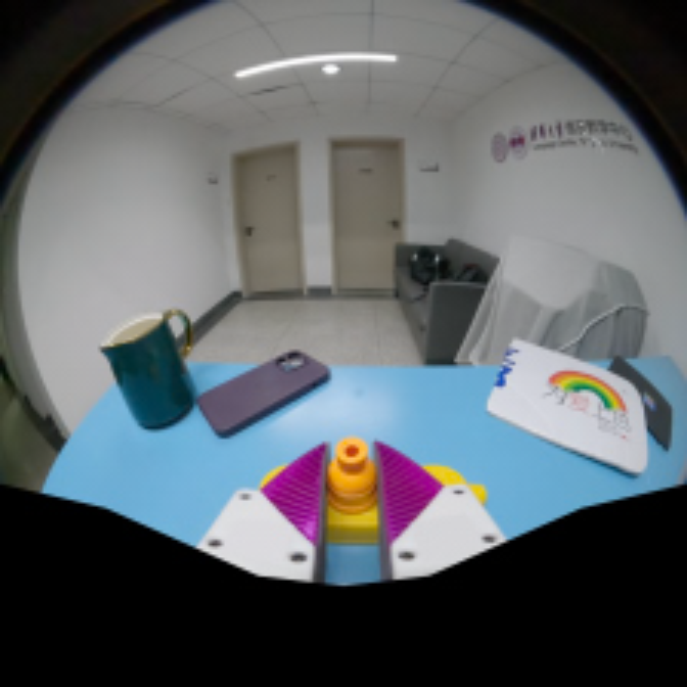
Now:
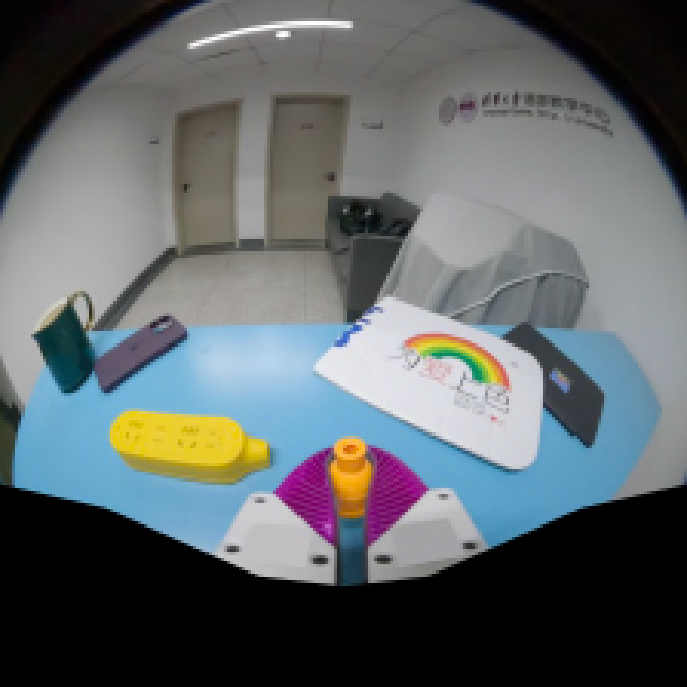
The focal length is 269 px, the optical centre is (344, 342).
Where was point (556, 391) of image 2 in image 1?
[648, 410]
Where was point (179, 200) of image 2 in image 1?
[242, 243]
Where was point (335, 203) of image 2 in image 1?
[403, 251]
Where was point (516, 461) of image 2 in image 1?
[639, 467]
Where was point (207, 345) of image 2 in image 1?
[358, 387]
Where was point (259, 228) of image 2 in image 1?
[326, 275]
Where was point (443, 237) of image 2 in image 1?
[533, 279]
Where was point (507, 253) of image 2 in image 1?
[592, 290]
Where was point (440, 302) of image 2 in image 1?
[539, 344]
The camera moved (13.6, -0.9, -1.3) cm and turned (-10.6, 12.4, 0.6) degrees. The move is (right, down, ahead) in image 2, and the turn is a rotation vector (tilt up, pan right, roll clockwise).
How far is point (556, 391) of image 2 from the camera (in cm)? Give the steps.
Same point in image 1: (648, 410)
Lens distortion: too large to triangulate
Estimated depth ≈ 30.5 cm
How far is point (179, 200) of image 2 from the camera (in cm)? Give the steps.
Same point in image 1: (242, 243)
Lens distortion: too large to triangulate
Estimated depth ≈ 260.6 cm
